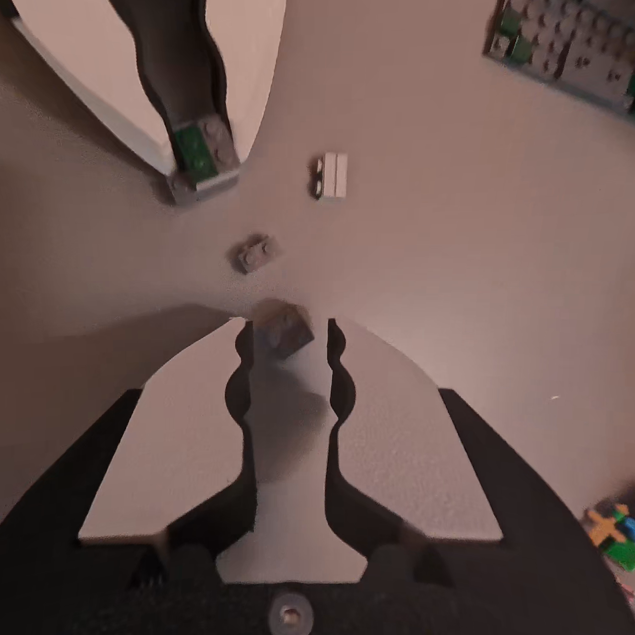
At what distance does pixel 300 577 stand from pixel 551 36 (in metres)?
0.255

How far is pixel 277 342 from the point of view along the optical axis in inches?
5.98

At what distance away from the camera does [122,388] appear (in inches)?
5.63

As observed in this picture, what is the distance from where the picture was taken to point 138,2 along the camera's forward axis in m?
0.143

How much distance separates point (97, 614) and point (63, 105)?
0.522ft

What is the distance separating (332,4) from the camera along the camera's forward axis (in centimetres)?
16.1

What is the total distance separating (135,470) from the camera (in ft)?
0.226

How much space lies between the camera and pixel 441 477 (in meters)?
0.072

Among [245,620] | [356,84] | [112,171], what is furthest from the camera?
[356,84]

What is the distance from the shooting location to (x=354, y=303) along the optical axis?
0.166m

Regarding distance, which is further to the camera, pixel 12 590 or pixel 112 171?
pixel 112 171

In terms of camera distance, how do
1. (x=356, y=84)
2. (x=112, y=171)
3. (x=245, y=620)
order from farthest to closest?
1. (x=356, y=84)
2. (x=112, y=171)
3. (x=245, y=620)

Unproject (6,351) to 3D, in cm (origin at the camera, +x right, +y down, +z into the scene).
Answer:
(-11.5, 1.3, 13.3)

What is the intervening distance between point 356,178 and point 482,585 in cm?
14.5

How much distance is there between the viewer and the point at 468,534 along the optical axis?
62 millimetres

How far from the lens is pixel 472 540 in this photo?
2.42 inches

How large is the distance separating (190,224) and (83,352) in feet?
0.209

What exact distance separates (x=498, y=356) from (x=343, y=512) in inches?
5.43

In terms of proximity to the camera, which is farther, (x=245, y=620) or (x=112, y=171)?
(x=112, y=171)

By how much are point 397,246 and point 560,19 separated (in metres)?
0.116

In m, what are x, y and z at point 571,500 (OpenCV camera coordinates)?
(0.126, 0.093, 0.195)

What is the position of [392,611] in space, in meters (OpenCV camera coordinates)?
(0.010, 0.038, 0.048)
